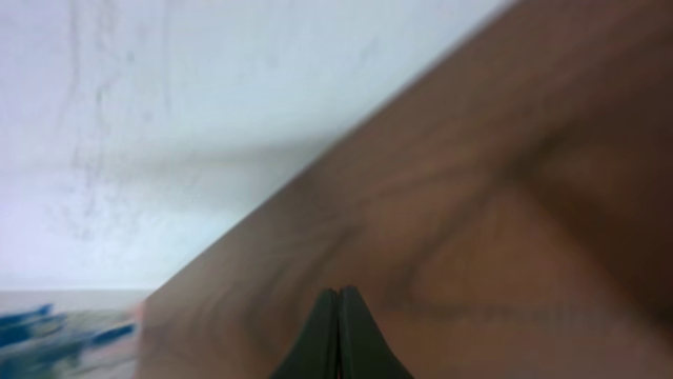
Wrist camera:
In this image, the depth of the point at <349, 20> is roughly 168 millimetres.
The depth of the point at <600, 355> is 102 millimetres.
Of the point at <48, 173> and the point at <646, 92>, the one nearer the lens is the point at <646, 92>.
In the real scene, the point at <600, 355> and the point at <440, 353> are separated by 60 millimetres, point to point.
